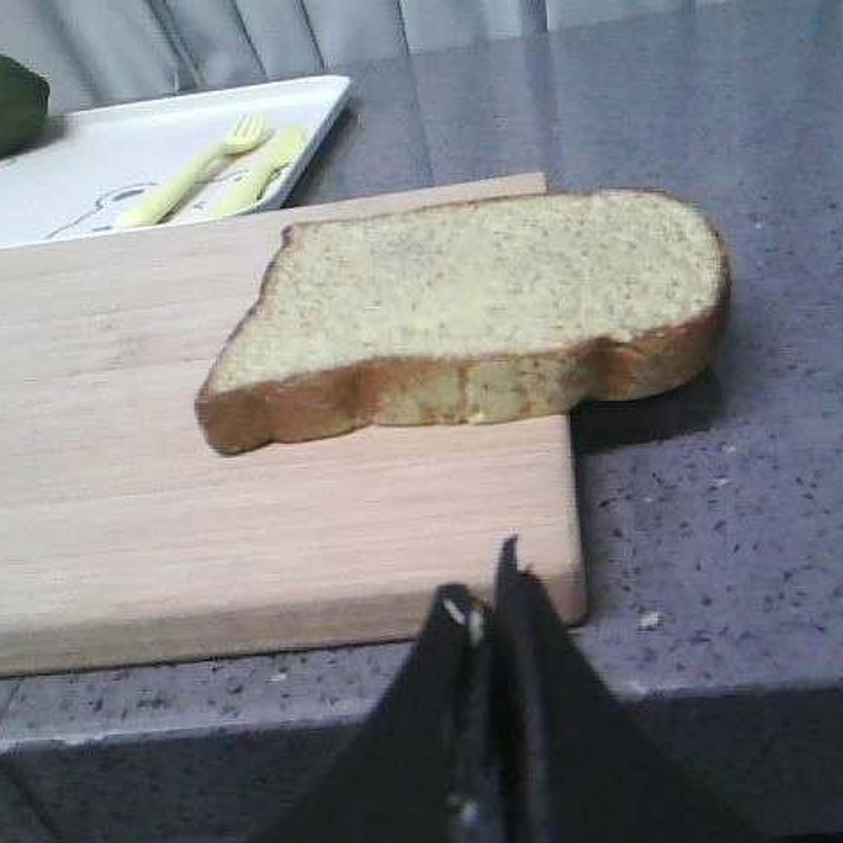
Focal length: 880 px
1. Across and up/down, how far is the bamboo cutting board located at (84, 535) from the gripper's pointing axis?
To center the bamboo cutting board located at (84, 535) on the tool axis, the gripper moves 10 centimeters left and 3 centimeters down.
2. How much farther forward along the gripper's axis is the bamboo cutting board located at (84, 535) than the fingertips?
9 centimeters.
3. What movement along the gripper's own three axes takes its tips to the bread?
Right by 1 centimeter / up by 1 centimeter / forward by 14 centimeters.
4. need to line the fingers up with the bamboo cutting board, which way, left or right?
Left.
